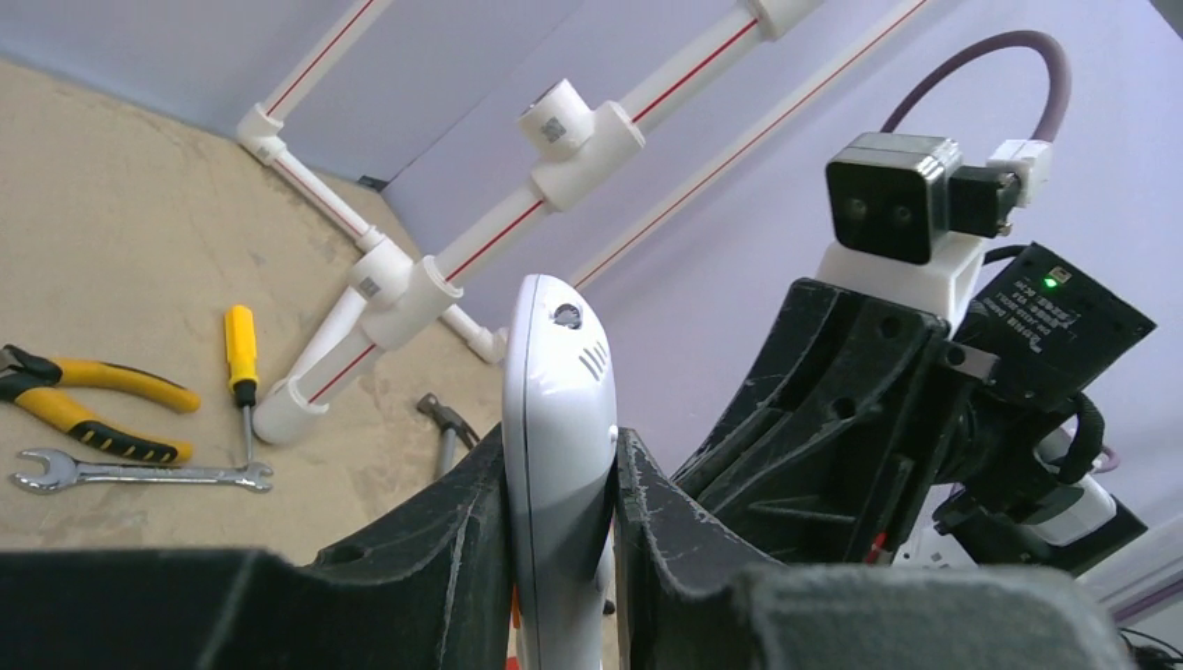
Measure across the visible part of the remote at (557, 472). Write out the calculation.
Actual span ≈ 2.0 cm
Edges: (505, 472), (611, 472)
Apparent span = 611 - 505 = 106 px
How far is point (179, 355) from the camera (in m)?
0.411
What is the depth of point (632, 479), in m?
0.106
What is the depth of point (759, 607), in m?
0.033
